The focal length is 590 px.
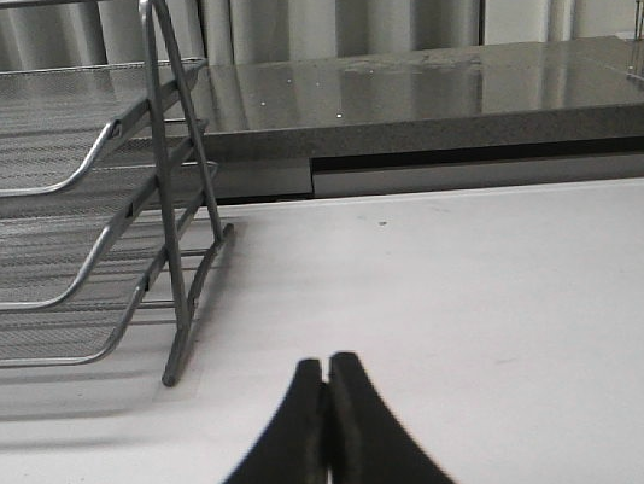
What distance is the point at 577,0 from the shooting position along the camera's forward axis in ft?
3.719

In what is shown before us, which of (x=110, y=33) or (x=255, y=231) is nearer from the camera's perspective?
(x=255, y=231)

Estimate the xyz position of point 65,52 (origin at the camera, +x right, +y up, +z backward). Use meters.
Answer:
(-0.516, 0.382, -1.208)

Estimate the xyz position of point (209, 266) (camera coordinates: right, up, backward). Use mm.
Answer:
(-109, -23, -570)

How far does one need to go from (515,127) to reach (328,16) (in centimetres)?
56.2

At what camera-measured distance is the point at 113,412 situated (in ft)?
1.373

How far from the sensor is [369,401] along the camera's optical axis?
0.307ft

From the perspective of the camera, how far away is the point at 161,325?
20.33 inches

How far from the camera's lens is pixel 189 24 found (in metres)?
1.133

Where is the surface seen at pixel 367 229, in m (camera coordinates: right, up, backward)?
(0.051, 0.014, -0.664)

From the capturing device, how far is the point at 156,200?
472 mm

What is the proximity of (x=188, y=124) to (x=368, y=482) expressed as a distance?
1.720 feet

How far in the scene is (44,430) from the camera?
40.7 cm

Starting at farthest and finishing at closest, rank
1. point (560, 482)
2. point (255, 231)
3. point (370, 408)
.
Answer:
point (255, 231) > point (560, 482) > point (370, 408)

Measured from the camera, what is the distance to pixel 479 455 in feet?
1.169

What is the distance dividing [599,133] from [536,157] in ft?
0.245

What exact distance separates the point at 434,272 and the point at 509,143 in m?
0.234

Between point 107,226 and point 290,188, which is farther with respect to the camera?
point 290,188

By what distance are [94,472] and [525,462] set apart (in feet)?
0.854

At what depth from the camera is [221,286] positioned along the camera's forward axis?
22.47 inches

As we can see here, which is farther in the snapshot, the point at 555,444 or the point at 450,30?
the point at 450,30

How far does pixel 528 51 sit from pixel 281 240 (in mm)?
691

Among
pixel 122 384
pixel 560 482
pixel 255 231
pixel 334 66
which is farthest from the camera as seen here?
pixel 334 66
